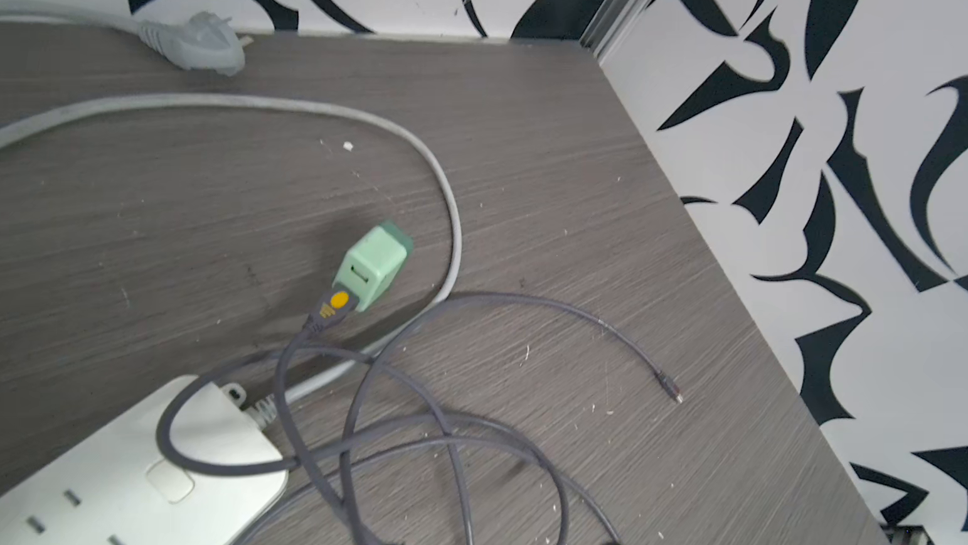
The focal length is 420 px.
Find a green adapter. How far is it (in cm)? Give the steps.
Pixel: (375, 259)
Opposite edges: (347, 289), (404, 233)
Size in pixels = sqrt((404 - 347)^2 + (289 - 233)^2) = 80 px
True size: about 4.7 cm
Depth = focal length * true size / size in pixels = 420 * 4.7 / 80 = 24.7 cm
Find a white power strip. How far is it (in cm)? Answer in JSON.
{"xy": [95, 544], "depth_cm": 17.1}
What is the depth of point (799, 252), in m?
0.529
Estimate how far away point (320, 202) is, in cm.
30.8
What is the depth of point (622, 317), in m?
0.425
